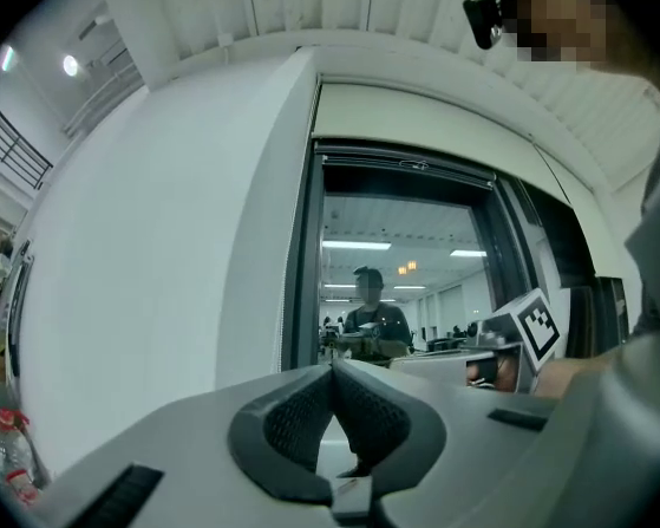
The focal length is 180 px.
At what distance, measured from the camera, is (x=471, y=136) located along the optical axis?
0.632 m

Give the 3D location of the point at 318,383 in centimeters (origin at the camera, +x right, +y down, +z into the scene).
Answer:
(-0.6, 6.4, 8.4)

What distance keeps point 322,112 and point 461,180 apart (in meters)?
0.637

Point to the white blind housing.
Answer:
(422, 115)

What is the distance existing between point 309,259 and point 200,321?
0.336m

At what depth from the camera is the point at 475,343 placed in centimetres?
15.9

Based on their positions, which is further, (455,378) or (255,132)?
(255,132)

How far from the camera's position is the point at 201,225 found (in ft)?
0.606

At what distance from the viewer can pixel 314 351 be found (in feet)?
1.318

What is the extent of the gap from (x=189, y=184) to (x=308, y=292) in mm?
331

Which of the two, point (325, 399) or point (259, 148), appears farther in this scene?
point (259, 148)

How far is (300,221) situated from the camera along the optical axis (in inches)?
18.58

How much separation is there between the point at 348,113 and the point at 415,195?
446mm

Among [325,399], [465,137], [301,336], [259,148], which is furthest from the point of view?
[465,137]

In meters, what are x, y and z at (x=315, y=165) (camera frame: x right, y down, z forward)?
(-0.049, -0.348, 0.590)

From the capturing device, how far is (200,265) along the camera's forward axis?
168mm

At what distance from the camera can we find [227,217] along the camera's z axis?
19.2 cm

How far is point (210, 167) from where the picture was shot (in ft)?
0.722
